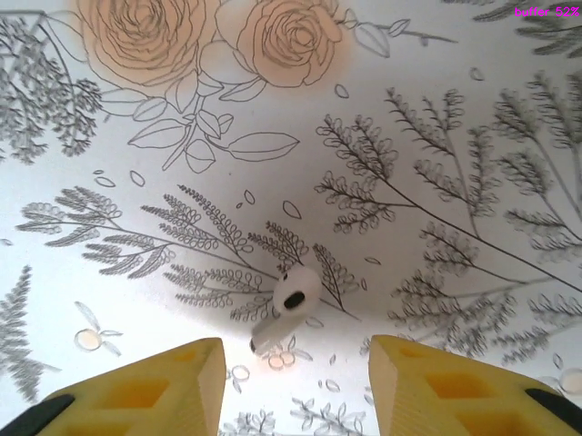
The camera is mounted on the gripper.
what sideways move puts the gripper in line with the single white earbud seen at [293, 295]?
1 mm to the left, roughly.
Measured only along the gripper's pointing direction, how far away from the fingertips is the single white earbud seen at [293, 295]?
Approximately 22 mm.
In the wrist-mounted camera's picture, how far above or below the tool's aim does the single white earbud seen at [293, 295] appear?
You need 2 mm up.
